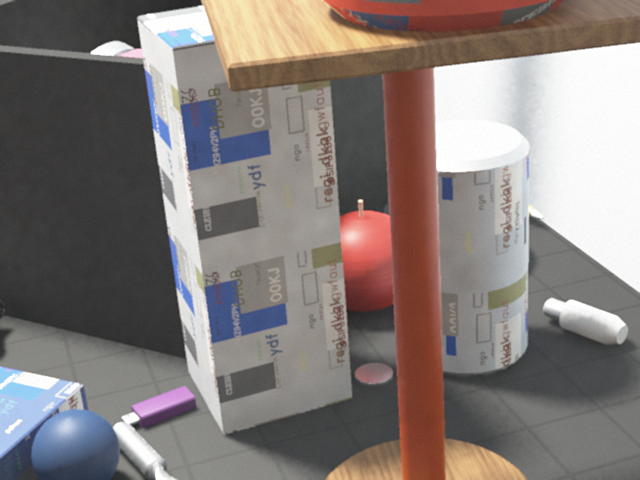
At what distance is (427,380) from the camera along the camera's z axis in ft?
1.425

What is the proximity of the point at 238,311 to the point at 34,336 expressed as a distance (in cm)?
18.5

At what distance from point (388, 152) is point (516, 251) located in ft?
0.554

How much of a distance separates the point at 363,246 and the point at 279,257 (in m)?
0.108

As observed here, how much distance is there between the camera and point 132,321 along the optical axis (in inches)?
24.29

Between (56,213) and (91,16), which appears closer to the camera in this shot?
(56,213)

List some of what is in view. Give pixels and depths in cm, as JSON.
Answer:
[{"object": "plug", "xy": [161, 407], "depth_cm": 55.2}, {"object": "can", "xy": [482, 245], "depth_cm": 53.4}]

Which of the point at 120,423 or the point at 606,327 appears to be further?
the point at 606,327

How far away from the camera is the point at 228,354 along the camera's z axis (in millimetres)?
522

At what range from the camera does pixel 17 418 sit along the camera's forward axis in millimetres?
518

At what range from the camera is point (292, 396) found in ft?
1.789

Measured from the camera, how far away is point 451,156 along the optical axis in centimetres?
52.5

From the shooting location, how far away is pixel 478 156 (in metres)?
0.522

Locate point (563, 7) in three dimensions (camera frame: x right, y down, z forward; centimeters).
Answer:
(7.2, -6.9, 32.2)

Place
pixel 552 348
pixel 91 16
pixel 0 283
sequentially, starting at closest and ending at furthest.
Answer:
pixel 552 348 < pixel 0 283 < pixel 91 16

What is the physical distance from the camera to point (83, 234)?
1.991ft

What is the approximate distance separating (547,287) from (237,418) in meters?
0.220

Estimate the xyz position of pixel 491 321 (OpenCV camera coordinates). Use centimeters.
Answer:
(8.7, 4.2, 55.4)
